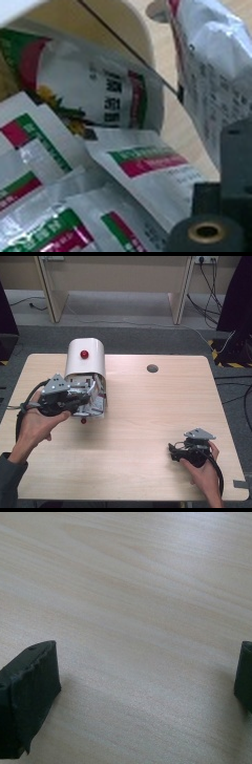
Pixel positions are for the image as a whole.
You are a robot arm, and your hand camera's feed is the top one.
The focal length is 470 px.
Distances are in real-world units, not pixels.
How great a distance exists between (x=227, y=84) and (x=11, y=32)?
121 mm

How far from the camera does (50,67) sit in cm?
22.4

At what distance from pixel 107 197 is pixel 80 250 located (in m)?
0.02

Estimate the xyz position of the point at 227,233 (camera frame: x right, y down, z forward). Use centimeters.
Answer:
(1.5, 1.6, 6.9)

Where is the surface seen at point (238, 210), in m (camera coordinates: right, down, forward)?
(0.019, 0.014, 0.076)

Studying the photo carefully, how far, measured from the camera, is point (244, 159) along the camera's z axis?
8.7 cm

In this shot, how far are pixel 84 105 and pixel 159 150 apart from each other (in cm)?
4.9

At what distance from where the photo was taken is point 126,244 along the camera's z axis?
6.31 inches

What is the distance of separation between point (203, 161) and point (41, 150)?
7.31 inches

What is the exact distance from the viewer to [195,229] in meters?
0.07

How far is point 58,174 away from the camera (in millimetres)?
200

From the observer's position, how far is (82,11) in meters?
0.22

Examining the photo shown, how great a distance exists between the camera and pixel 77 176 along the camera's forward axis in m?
0.18

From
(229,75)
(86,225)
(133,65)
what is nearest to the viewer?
(229,75)

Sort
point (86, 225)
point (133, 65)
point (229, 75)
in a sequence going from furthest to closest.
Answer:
point (133, 65) > point (86, 225) > point (229, 75)

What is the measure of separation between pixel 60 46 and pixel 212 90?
0.09 m

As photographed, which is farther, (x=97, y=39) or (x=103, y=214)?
(x=97, y=39)

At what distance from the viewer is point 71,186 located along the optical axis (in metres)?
0.18

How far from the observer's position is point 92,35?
22.4 centimetres

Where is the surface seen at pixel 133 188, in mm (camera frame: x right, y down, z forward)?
(3, 22, 166)

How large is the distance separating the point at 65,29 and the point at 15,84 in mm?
36

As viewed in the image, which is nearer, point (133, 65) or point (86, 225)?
point (86, 225)

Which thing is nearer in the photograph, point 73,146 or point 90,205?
point 90,205
